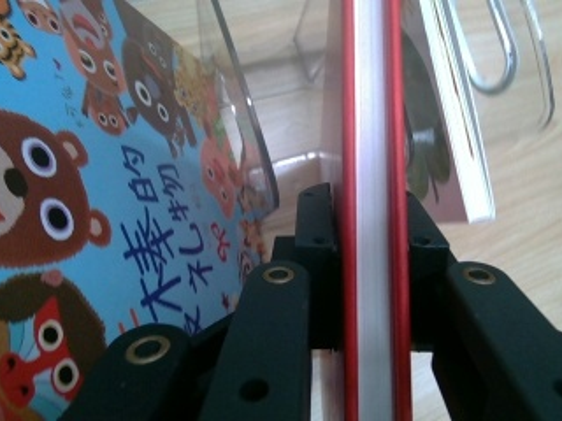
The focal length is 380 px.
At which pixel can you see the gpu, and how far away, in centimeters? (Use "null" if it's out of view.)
null
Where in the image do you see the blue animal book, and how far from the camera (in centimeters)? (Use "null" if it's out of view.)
x=58, y=176, 11.9cm
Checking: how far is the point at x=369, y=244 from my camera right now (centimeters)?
7.8cm
